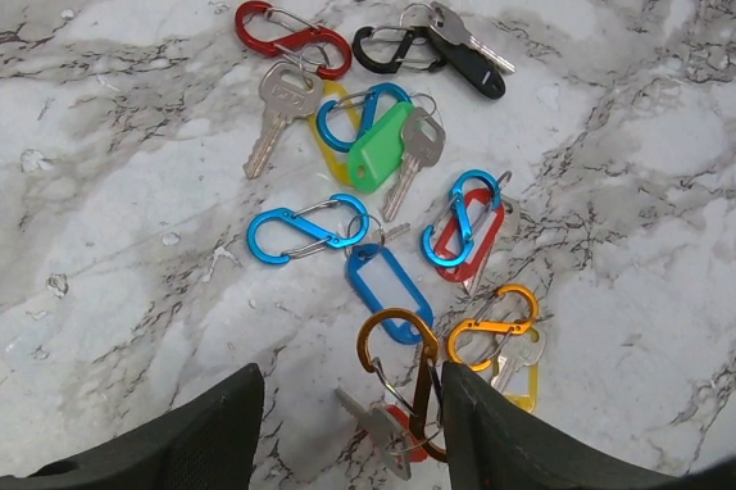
- The blue-framed tag at (376, 273): how far in front of the fingers, along the direction the hand points?
- 0.069 meters from the fingertips.
- Which is closest to the gripper fingers — the blue clip at (327, 240) or the red tag at (464, 272)?
- The blue clip is nearer.
- how much left or right till im lined up with the blue-framed tag at (376, 273)
- Approximately 0.008 meters to the right.
